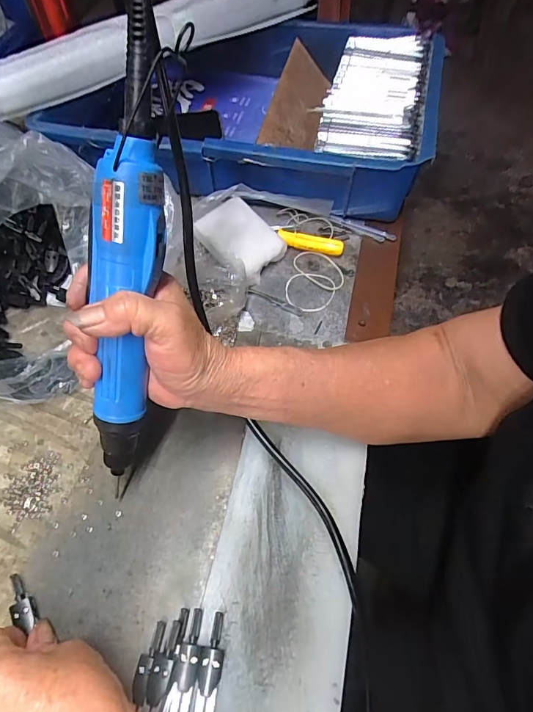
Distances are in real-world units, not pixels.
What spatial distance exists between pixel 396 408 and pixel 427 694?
0.241 m

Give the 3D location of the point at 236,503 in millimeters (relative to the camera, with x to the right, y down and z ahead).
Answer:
(-22, 107, 309)

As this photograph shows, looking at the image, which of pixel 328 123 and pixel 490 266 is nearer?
pixel 328 123

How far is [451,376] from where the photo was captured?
0.975 feet

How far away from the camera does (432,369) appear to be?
29.6 cm

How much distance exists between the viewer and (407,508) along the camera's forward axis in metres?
0.405

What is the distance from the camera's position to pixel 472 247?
1.221 metres

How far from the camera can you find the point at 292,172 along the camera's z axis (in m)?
0.411

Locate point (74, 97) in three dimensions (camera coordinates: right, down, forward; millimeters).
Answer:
(-210, -281, 444)

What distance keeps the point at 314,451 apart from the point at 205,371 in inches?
4.79

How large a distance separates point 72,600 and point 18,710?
0.088 metres

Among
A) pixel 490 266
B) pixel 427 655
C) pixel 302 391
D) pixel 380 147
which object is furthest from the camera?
pixel 490 266

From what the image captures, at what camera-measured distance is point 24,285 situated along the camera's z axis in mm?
404

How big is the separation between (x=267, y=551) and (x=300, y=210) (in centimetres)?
33.1

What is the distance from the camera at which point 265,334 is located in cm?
39.1

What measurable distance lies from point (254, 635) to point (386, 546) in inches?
7.08

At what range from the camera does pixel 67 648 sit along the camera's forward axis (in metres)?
0.230

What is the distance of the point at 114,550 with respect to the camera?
0.298 metres

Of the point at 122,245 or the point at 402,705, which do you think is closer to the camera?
the point at 122,245

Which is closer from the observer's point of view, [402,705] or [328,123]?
[402,705]

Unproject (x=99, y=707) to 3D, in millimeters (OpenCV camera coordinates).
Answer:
(-81, 169, 201)

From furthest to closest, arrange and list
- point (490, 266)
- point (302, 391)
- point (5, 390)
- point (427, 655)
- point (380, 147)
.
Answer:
point (490, 266) → point (380, 147) → point (427, 655) → point (5, 390) → point (302, 391)

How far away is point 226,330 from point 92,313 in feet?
0.575
